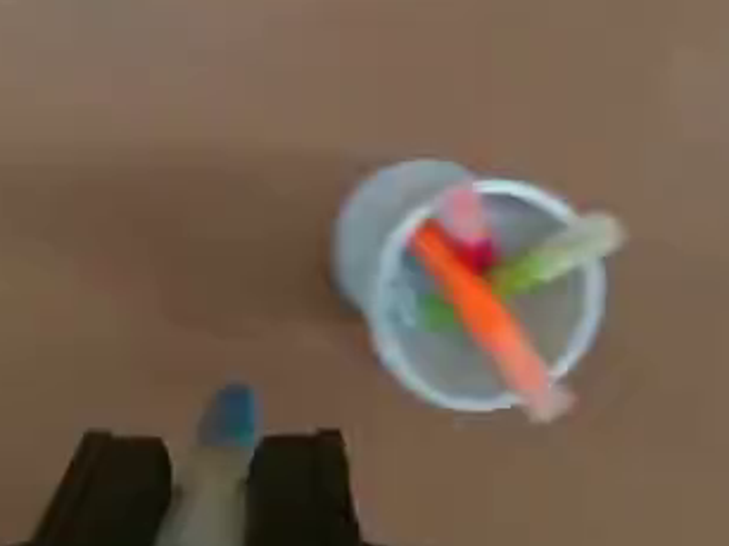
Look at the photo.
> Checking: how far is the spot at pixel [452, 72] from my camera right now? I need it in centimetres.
about 42.5 centimetres
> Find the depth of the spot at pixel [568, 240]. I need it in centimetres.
about 34.3 centimetres
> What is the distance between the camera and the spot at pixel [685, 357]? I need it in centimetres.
about 48.9 centimetres
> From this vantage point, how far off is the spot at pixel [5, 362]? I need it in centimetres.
about 41.2 centimetres
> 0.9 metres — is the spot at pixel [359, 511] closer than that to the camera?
yes
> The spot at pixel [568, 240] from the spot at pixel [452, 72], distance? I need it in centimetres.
about 12.0 centimetres
